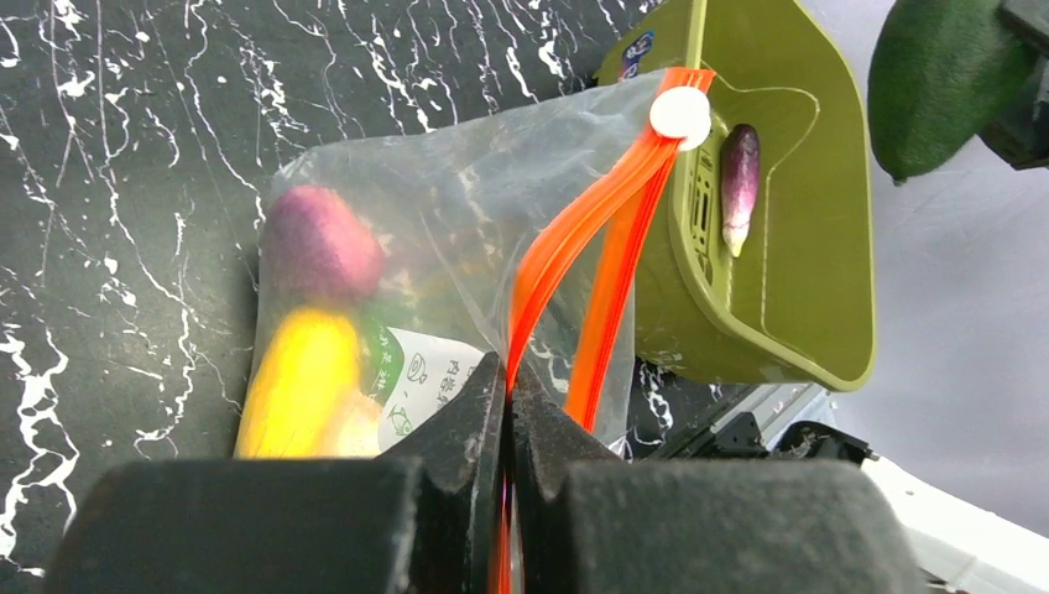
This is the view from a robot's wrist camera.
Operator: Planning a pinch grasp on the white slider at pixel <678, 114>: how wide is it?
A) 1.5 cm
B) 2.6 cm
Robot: A
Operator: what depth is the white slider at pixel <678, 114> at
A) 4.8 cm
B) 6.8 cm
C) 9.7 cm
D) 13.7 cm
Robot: D
